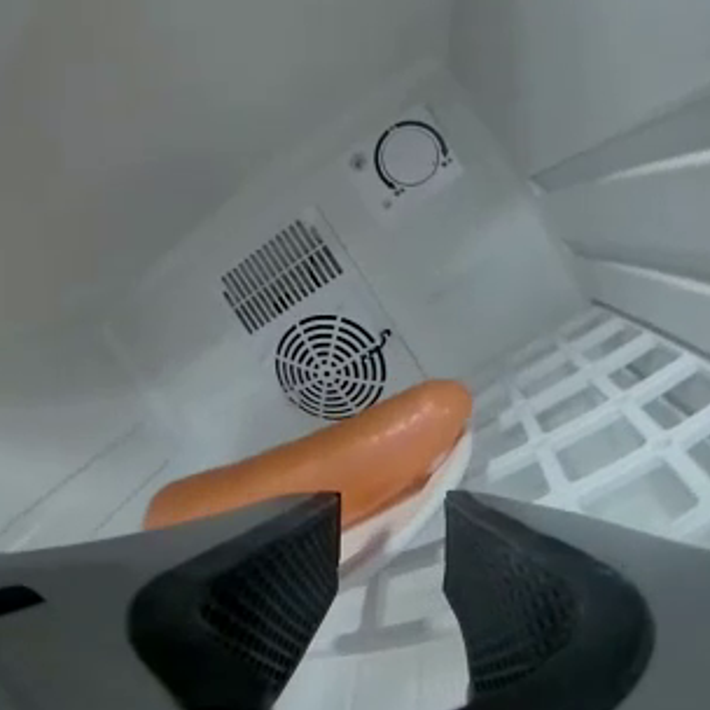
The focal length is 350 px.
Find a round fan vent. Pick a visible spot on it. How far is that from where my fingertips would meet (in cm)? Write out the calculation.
Where the fingertips would meet: at (372, 485), depth ≈ 10.7 cm
Round fan vent: at (332, 363), depth ≈ 24.5 cm
Ahead = object depth - fingertip depth = 24.5 - 10.7 = 13.8 cm
Right of the fingertips ≈ -3.7 cm
Down from the fingertips ≈ -2.3 cm
Straight-line distance = √(ahead² + right² + down²) = √(13.8² + (-3.7)² + (-2.3)²) = 14.5 cm
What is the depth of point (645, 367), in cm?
13.0
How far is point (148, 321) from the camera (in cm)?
26.2
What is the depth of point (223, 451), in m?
0.290
